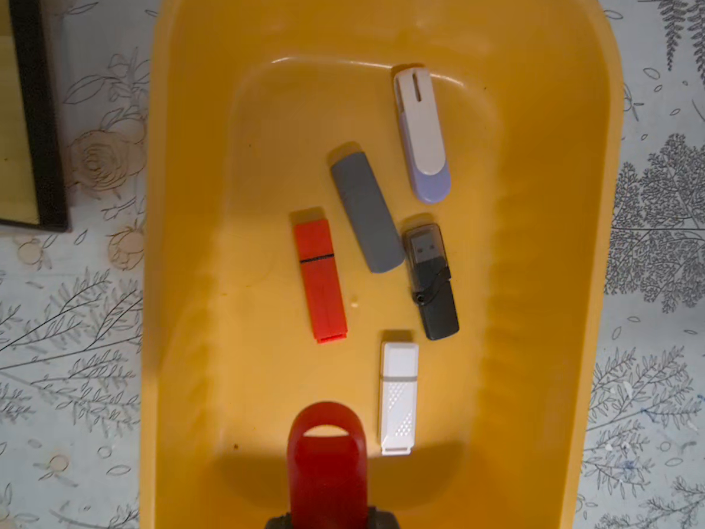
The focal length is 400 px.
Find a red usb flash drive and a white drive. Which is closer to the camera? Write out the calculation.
Red usb flash drive: at (327, 470), depth ≈ 8.2 cm
White drive: at (399, 397), depth ≈ 20.2 cm
Depths: 8.2 < 20.2
Answer: red usb flash drive
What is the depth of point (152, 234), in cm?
12.8
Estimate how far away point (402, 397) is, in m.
0.202
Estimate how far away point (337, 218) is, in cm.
19.3
